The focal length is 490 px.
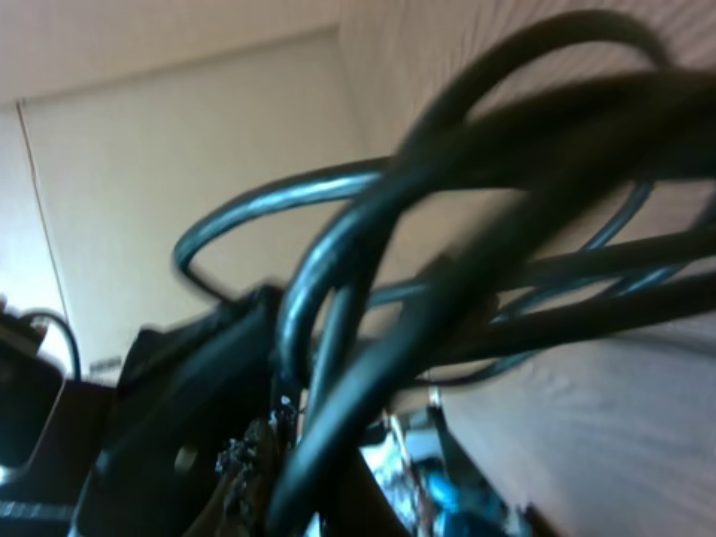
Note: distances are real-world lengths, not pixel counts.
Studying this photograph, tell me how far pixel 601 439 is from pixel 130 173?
90.0 cm

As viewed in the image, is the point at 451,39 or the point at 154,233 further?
the point at 154,233

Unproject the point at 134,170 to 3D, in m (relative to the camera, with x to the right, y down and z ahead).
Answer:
(-0.445, -0.195, 0.928)

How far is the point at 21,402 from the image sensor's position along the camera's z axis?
14.9cm

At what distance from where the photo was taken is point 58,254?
3.014ft

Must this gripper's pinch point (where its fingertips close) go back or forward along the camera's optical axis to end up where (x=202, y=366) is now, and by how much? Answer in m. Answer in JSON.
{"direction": "forward", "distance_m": 0.046}

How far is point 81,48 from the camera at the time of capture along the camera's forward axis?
0.725 meters

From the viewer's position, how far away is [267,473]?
6.9 centimetres

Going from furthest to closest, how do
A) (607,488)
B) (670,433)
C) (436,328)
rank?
(607,488) → (670,433) → (436,328)

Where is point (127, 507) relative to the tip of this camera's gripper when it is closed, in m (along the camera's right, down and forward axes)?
(-0.062, 0.040, 0.049)

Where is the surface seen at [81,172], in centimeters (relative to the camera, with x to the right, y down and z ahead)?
(-55.4, -19.3, 91.9)

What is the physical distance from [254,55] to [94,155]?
37.6cm

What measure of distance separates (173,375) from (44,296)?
961 millimetres

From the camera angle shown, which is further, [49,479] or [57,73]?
[57,73]

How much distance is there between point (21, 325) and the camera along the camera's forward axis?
0.168 meters

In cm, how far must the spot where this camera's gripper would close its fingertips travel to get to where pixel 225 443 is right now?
7.8

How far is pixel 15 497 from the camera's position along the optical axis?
146 millimetres

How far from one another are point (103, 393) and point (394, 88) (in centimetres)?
56.1

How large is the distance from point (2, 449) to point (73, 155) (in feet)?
3.112

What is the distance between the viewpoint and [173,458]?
0.149m

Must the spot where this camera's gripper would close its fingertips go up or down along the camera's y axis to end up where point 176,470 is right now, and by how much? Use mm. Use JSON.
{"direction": "down", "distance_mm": 30}

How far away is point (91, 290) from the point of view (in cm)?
92.4

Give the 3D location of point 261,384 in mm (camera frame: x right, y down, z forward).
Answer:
(-33, 40, 164)

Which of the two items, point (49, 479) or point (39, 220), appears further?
point (39, 220)

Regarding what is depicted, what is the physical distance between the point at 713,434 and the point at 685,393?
21 millimetres

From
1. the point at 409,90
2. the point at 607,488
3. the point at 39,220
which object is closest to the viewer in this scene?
the point at 607,488

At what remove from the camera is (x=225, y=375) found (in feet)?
0.463
